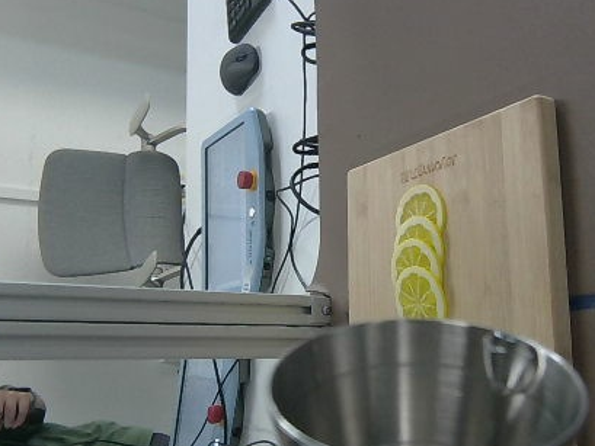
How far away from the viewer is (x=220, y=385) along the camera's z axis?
3.574 ft

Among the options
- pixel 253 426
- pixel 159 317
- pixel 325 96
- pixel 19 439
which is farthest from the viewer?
pixel 19 439

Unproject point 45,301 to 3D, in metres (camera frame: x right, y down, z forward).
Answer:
(-0.199, 0.063, 0.557)

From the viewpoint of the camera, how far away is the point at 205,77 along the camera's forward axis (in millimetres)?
1369

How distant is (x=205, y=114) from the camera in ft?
4.426

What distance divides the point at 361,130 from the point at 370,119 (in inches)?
0.63

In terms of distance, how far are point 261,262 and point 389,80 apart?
0.458 meters

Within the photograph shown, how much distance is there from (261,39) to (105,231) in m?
1.236

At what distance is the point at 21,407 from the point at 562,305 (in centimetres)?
118.4

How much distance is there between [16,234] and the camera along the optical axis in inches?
96.59

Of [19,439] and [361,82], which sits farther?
[19,439]

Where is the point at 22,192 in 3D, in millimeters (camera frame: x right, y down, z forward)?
(-964, -107, 2483)

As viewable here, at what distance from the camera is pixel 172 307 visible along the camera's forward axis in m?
0.605

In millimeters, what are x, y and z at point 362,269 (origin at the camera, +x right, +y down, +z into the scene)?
(60, 43, 620)

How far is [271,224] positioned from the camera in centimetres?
104.1

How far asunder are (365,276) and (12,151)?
2.187 metres

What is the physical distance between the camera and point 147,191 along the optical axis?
7.411 feet

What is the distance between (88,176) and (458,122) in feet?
6.278

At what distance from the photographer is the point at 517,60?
498 millimetres

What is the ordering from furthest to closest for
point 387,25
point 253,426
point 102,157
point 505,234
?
point 102,157 → point 253,426 → point 387,25 → point 505,234

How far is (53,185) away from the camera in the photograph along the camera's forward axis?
7.306 feet

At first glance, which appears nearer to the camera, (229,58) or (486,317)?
(486,317)

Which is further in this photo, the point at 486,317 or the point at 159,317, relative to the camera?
the point at 159,317
